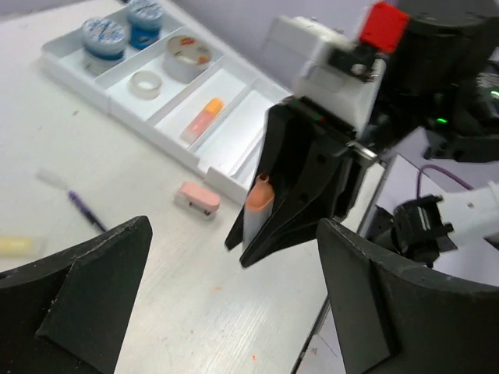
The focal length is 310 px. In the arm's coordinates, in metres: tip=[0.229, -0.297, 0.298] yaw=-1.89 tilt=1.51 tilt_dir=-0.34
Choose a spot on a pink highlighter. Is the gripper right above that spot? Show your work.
Pink highlighter: pixel (203, 120)
Going straight down, the gripper lands at: (156, 331)
Offset right in the picture ≈ 0.019 m
Offset up in the picture ≈ 0.339 m
Picture right, in the arm's axes = (cos(yaw), sin(yaw)) = (cos(-1.89), sin(-1.89)) = (-0.314, -0.949)
Picture up, in the arm's axes = (-sin(yaw), cos(yaw)) = (0.949, -0.314)
Move = offset right × picture right + offset up × picture up = 0.019 × (-0.314, -0.949) + 0.339 × (0.949, -0.314) = (0.316, -0.124) m
Goal = tip + move = (0.229, -0.297) + (0.316, -0.124) = (0.545, -0.421) m
Length of the move = √(0.316² + (-0.124)²) = 0.339 m
Lined up (within 0.02 m)? 0.339 ≥ 0.02, so no
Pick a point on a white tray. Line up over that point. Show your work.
White tray: pixel (224, 155)
Going straight down, the gripper lands at: (156, 331)
Offset right in the picture ≈ 0.064 m
Offset up in the picture ≈ 0.284 m
Picture right, in the arm's axes = (cos(yaw), sin(yaw)) = (cos(-1.89), sin(-1.89)) = (-0.314, -0.949)
Picture up, in the arm's axes = (-sin(yaw), cos(yaw)) = (0.949, -0.314)
Move = offset right × picture right + offset up × picture up = 0.064 × (-0.314, -0.949) + 0.284 × (0.949, -0.314) = (0.249, -0.150) m
Goal = tip + move = (0.229, -0.297) + (0.249, -0.150) = (0.478, -0.447) m
Length of the move = √(0.249² + (-0.150)²) = 0.291 m
Lined up already (within 0.02 m)? 0.291 ≥ 0.02, so no
